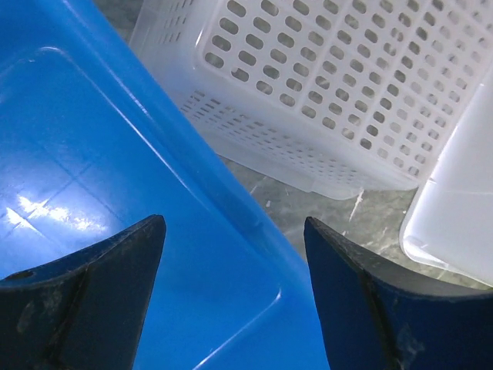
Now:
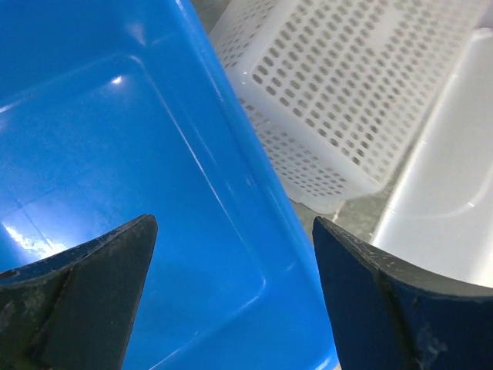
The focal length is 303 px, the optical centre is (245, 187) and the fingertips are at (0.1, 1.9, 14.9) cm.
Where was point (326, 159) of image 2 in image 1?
[339, 157]
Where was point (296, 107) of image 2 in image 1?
[285, 94]
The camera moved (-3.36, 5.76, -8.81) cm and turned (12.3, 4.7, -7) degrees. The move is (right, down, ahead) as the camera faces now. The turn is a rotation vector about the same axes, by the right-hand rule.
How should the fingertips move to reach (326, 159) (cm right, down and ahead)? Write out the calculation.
In image 1: (339, 157)
Lens distortion: small
Without the rotation = (339, 157) rotated by (-12.3, -4.7, 7) degrees = (312, 232)
Parallax in y = 232 - 159 = 73 px
Pixels from centre = 232 - 187 = 45 px
Depth = (focal length * move down - pixels from centre * move ahead) / parallax = (303 * 5.76 - 45 * (-8.81)) / 73 = (1745.28 - (-396.45)) / 73 = 2141.73 / 73 = 29.3 cm
Right of the camera = (x - centre x) * depth / focal length = (326 - 245) * 29.3 / 303 = 7.8 cm
Down from the camera = (y - centre y) * depth / focal length = (159 - 187) * 29.3 / 303 = -2.7 cm
Offset = (right, down, depth) - fingertips = (7.8, -2.7, 29.3) - (0.1, 1.9, 14.9) = (7.7, -4.6, 14.4) cm
Would closing now pinch that exact spot? no
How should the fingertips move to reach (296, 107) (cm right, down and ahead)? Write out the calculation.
In image 1: (285, 94)
Lens distortion: small
Without the rotation = (285, 94) rotated by (-12.3, -4.7, 7) degrees = (265, 166)
Parallax in y = 166 - 107 = 59 px
Pixels from centre = 166 - 187 = -21 px
Depth = (focal length * move down - pixels from centre * move ahead) / parallax = (303 * 5.76 - (-21) * (-8.81)) / 59 = (1745.28 - 185.01) / 59 = 1560.27 / 59 = 26.4 cm
Right of the camera = (x - centre x) * depth / focal length = (296 - 245) * 26.4 / 303 = 4.4 cm
Down from the camera = (y - centre y) * depth / focal length = (107 - 187) * 26.4 / 303 = -7.0 cm
Offset = (right, down, depth) - fingertips = (4.4, -7.0, 26.4) - (0.1, 1.9, 14.9) = (4.3, -8.9, 11.5) cm
Would closing now pinch that exact spot? no
